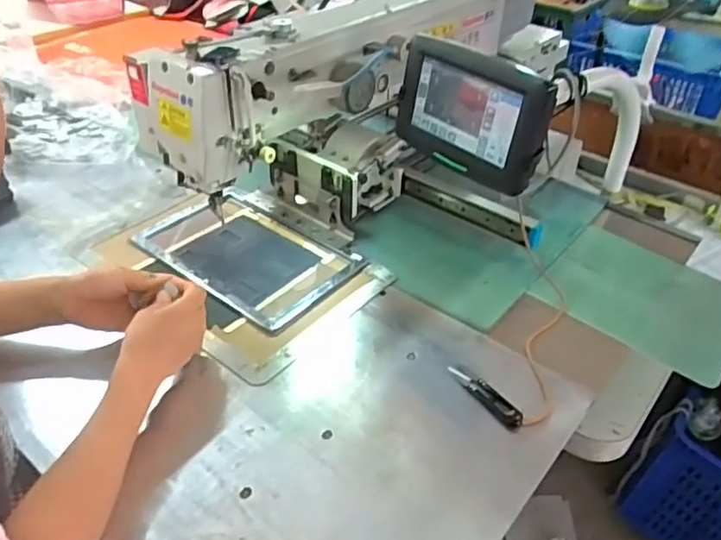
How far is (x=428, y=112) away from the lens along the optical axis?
0.804 metres

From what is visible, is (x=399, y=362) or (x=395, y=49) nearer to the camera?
(x=399, y=362)

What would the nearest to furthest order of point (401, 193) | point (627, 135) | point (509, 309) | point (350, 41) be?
point (509, 309) → point (350, 41) → point (401, 193) → point (627, 135)

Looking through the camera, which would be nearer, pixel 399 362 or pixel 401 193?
pixel 399 362

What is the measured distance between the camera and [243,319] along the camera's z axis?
2.527ft

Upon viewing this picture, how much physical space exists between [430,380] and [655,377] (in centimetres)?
35.7

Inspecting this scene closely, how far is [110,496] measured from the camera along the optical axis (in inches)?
21.52

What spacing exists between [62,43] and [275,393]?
1.656 meters

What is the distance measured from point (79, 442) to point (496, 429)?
409 millimetres

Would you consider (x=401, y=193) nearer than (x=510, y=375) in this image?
No

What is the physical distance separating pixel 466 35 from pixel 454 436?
33.04 inches

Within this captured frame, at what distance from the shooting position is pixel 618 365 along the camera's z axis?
78.3 centimetres

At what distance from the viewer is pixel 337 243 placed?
2.983 ft

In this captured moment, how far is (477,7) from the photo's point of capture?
120.5cm

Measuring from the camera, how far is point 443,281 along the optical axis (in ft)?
2.984

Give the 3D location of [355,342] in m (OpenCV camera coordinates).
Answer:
(-0.006, 0.090, 0.755)

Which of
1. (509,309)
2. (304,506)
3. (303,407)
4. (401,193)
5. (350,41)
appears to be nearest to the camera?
(304,506)

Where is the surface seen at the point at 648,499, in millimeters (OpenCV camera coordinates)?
(680, 542, 1432)

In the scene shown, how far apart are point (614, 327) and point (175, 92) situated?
2.329 ft

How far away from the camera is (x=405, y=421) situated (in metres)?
0.659

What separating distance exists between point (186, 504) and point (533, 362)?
0.413m

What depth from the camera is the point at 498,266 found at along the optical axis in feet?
2.953

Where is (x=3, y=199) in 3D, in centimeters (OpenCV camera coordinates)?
(-56.1, -11.0, 97.0)
